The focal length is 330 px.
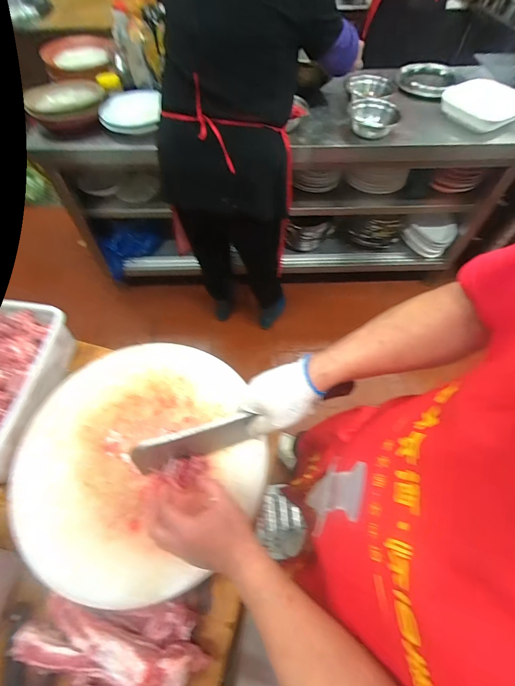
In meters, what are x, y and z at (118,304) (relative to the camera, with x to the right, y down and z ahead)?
(-0.778, -0.214, 1.829)

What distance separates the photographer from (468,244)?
1560mm

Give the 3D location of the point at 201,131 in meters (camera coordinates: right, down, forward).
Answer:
(-0.144, -0.547, 0.845)

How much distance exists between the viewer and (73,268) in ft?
5.56

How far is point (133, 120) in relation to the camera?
1140 mm

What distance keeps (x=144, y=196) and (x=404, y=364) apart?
1437 mm

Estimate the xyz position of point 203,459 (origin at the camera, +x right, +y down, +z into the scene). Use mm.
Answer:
(-88, 189, 529)

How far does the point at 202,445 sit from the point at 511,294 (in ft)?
1.41

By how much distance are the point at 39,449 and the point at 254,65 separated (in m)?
1.07

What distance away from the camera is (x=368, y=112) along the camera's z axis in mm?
1137

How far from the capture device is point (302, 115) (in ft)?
3.65

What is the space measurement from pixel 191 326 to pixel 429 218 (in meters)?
1.20

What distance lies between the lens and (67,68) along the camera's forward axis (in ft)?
4.37

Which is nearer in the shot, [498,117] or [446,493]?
[446,493]

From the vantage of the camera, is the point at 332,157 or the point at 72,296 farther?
the point at 72,296

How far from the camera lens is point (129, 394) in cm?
60.7

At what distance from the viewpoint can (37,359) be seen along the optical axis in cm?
64.5

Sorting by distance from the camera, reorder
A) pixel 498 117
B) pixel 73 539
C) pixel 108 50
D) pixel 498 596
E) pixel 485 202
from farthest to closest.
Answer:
pixel 485 202, pixel 108 50, pixel 498 117, pixel 73 539, pixel 498 596

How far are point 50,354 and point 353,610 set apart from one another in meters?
0.66

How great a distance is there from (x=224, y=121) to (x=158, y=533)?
35.82 inches

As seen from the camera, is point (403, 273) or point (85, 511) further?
point (403, 273)

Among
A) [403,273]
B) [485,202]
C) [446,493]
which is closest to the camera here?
[446,493]

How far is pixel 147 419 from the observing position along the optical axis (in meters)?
0.58
